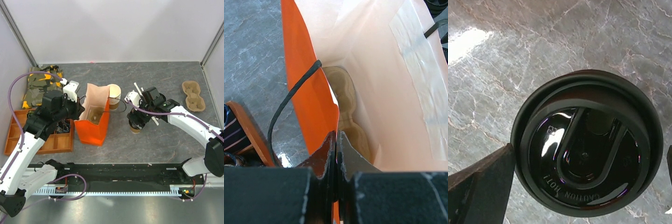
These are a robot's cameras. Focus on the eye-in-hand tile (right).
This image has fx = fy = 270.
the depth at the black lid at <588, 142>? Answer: Around 14.7 cm.
